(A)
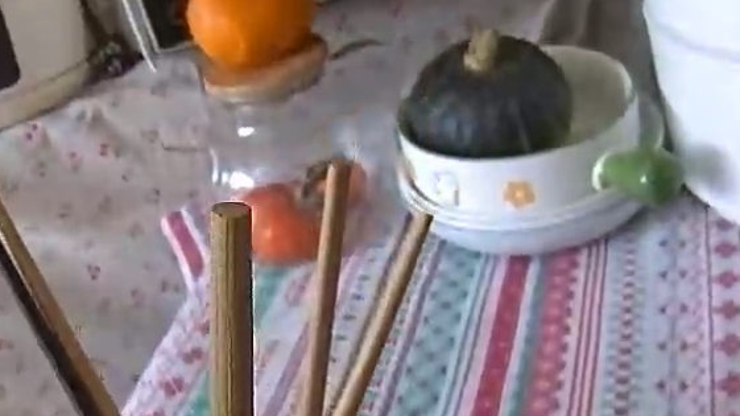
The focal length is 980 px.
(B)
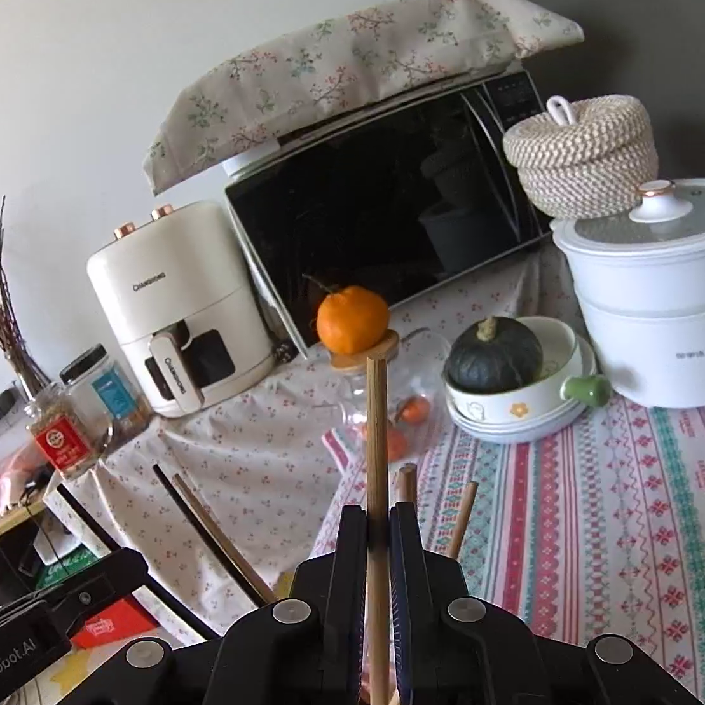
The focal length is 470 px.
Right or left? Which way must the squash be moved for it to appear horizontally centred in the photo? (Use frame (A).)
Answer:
left
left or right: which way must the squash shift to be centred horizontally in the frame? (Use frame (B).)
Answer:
left
